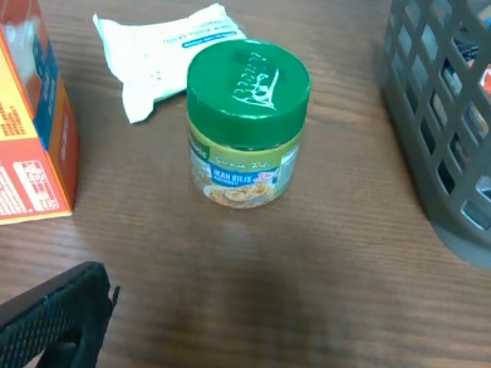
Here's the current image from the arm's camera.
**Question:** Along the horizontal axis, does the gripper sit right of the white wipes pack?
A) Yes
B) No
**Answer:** A) Yes

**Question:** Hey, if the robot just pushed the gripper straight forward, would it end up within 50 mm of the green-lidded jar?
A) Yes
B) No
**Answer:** A) Yes

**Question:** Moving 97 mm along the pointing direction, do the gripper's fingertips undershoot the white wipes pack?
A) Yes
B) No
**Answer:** A) Yes

